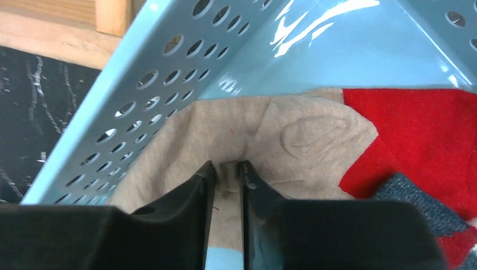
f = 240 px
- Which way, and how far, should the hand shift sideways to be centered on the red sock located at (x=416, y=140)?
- Right: 102 millimetres
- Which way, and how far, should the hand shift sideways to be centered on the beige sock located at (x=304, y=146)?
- Right: 44 millimetres
